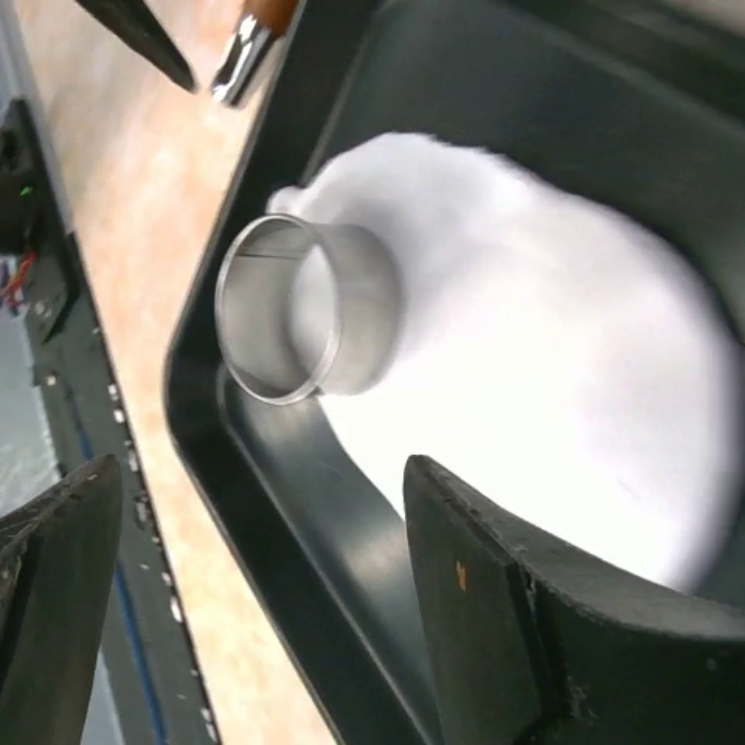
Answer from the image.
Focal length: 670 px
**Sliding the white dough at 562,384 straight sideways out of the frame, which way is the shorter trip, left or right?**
Right

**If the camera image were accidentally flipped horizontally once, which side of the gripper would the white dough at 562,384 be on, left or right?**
Left

